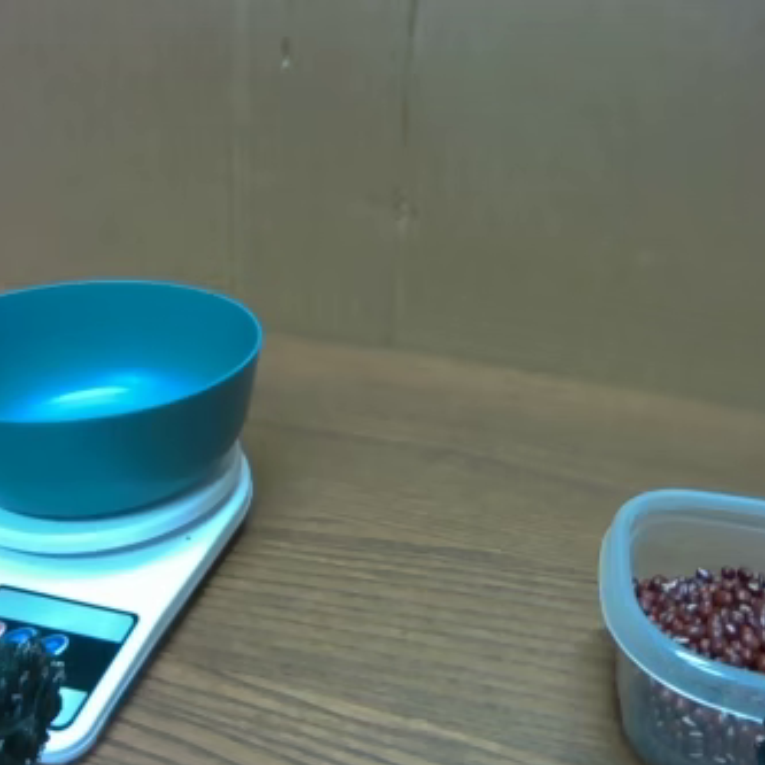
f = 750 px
<question>In a per-half count of items, which half's total, left or right, does the white scale at (72,584) not add to?</question>
<answer>right</answer>
<question>Suppose someone pokes the blue bowl at (72,382) so it slides right in the picture; does it go toward the centre or away from the centre of the frame?</question>
<answer>toward the centre</answer>
<question>Suppose I mirror this picture across its horizontal axis. Would the blue bowl at (72,382) then appear on the left or right?</question>
<answer>left</answer>
